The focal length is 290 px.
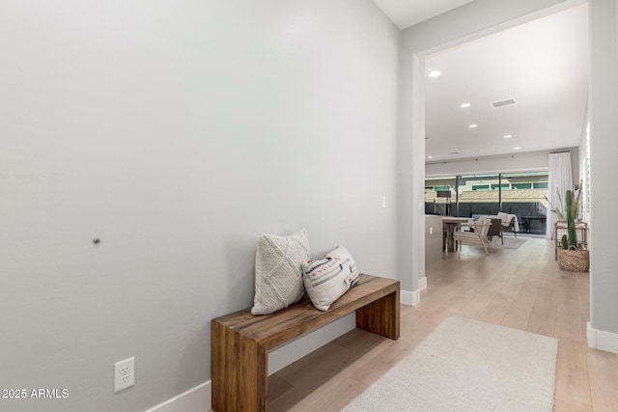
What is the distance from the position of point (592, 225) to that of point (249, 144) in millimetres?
2450

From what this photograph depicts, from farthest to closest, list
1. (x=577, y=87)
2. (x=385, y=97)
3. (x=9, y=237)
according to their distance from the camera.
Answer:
1. (x=577, y=87)
2. (x=385, y=97)
3. (x=9, y=237)

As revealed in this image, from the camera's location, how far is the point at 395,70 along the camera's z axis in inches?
118

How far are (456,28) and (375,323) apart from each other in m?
2.76

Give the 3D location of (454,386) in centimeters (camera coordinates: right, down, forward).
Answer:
(79, 99, 160)

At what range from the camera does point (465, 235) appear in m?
6.17

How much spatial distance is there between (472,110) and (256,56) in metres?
5.04

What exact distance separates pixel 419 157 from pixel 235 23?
2251mm

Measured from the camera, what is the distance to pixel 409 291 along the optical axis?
294 centimetres

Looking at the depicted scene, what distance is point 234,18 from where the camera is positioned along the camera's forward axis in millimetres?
1554

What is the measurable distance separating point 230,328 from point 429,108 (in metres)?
5.30

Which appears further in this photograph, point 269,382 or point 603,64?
point 603,64

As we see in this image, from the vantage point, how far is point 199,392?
1.41 metres

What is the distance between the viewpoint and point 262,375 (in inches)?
48.2

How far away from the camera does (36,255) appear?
3.21 feet

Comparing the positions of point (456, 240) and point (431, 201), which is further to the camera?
point (431, 201)

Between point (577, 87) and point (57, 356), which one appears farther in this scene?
point (577, 87)

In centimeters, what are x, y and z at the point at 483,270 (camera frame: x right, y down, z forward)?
(269, 100, 453)

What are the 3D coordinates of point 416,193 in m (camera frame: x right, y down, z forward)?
(1.12, -0.13, 3.04)

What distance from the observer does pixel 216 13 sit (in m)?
1.48

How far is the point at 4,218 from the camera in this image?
922mm

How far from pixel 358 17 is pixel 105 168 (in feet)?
7.60

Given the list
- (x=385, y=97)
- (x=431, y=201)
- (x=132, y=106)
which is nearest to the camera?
(x=132, y=106)
